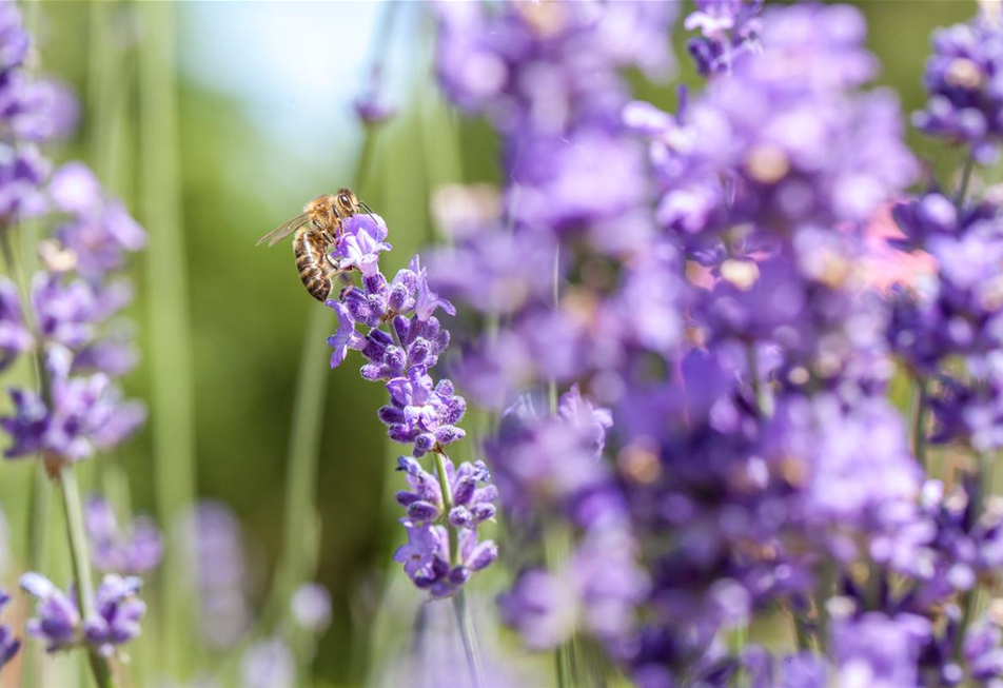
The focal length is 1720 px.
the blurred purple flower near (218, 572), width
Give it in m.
About 0.014 m
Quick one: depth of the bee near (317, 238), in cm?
About 22.8 cm
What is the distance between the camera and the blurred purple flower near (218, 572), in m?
About 0.418 m
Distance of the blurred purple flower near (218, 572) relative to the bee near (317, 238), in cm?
About 20.7 cm
